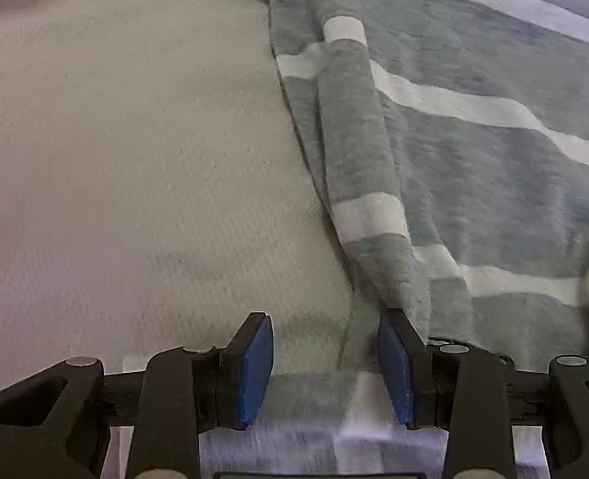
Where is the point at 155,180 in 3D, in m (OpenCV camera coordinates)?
(-0.052, -0.021, 0.197)

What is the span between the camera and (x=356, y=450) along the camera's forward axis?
0.142 metres

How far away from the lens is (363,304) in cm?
17.5

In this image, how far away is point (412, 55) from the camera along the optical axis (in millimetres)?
222

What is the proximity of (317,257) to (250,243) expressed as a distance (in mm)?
23

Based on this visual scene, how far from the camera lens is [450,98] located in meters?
0.213

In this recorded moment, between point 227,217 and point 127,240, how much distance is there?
0.036 metres

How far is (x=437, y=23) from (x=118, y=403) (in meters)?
0.215

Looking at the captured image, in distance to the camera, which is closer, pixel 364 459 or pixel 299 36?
pixel 364 459

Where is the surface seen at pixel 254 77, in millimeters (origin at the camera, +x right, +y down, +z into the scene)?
(-17, -66, 218)

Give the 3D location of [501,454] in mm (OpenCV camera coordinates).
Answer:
(26, 28, 63)

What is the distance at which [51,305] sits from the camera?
177 millimetres

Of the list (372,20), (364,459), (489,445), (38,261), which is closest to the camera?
(489,445)

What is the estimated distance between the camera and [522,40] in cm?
23.1

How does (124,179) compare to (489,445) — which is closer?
(489,445)

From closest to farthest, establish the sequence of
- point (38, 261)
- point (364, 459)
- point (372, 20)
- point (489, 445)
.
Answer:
point (489, 445) → point (364, 459) → point (38, 261) → point (372, 20)

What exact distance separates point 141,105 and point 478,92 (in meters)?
0.140

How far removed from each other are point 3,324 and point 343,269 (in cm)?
12.2

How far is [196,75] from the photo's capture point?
22.0 centimetres

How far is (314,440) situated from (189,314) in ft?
0.195

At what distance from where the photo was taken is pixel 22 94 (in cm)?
22.3

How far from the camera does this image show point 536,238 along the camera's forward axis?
0.190 meters

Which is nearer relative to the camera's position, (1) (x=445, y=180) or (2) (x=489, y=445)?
(2) (x=489, y=445)
